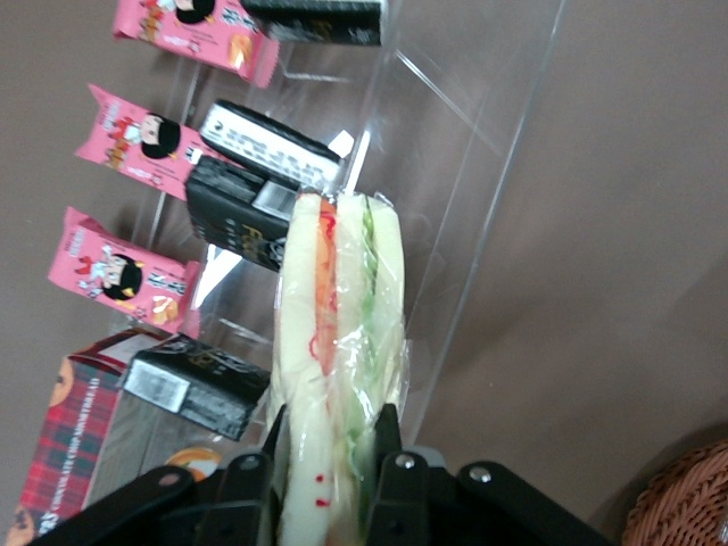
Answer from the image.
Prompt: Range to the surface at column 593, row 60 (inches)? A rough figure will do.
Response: Maybe 14 inches.

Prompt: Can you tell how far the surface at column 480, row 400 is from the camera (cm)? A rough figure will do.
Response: 38 centimeters or so.

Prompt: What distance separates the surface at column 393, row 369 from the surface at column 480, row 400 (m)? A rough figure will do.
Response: About 0.25 meters, straight-line.

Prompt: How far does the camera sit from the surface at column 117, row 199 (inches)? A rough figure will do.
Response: Somewhere near 15 inches.

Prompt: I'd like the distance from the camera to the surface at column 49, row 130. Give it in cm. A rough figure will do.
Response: Around 37 centimeters.

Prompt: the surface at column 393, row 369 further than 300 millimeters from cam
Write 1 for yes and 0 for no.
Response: 0

